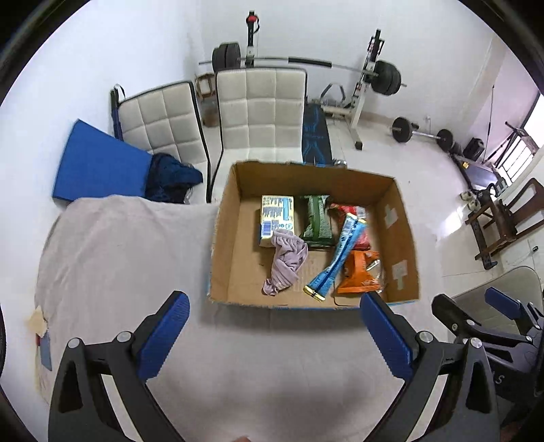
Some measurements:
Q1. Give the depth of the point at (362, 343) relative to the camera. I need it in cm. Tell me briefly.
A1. Along the camera's viewing axis, the point at (362, 343) is 32.5 cm out.

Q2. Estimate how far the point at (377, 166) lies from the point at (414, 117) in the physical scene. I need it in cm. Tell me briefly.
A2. Straight-line distance, the point at (414, 117) to the point at (377, 166): 102.8 cm.

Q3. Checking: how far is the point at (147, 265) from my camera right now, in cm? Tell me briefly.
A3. In this image, the depth of the point at (147, 265) is roughly 38.1 cm.

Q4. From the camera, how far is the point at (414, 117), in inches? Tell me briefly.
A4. Looking through the camera, the point at (414, 117) is about 66.0 in away.

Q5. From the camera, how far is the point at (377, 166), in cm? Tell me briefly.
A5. In camera coordinates, the point at (377, 166) has a depth of 153.0 cm.

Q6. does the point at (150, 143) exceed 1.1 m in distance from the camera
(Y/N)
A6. N

